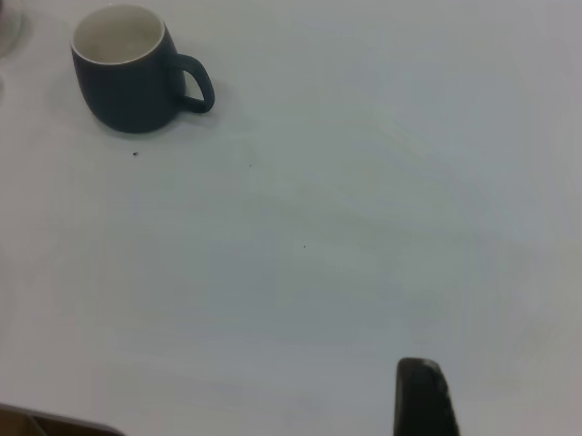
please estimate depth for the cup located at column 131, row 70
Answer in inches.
about 21 in
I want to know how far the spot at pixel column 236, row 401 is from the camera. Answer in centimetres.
about 47 cm
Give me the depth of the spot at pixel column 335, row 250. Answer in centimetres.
about 54 cm
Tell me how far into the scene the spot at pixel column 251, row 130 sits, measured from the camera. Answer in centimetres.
about 61 cm
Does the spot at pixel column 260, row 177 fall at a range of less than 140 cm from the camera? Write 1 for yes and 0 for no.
1
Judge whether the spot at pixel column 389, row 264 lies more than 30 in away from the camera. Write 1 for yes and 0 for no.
0
